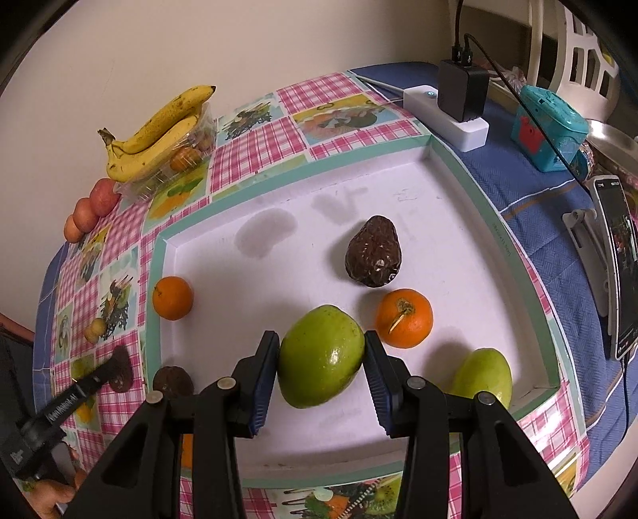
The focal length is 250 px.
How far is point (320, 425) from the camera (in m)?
0.142
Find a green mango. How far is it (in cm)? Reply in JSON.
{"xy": [321, 355], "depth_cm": 9.3}
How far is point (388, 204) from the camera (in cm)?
19.4
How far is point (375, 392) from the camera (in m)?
0.086
